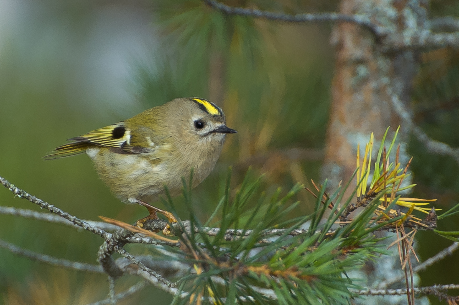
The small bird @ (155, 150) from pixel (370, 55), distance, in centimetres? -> about 10.5 cm
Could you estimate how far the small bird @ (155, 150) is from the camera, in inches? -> about 10.8 in
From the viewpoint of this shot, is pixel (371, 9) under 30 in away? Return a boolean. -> true
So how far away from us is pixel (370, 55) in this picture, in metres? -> about 0.290 m
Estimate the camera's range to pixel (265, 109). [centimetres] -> about 35.5 cm
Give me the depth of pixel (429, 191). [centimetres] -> about 31.7 cm
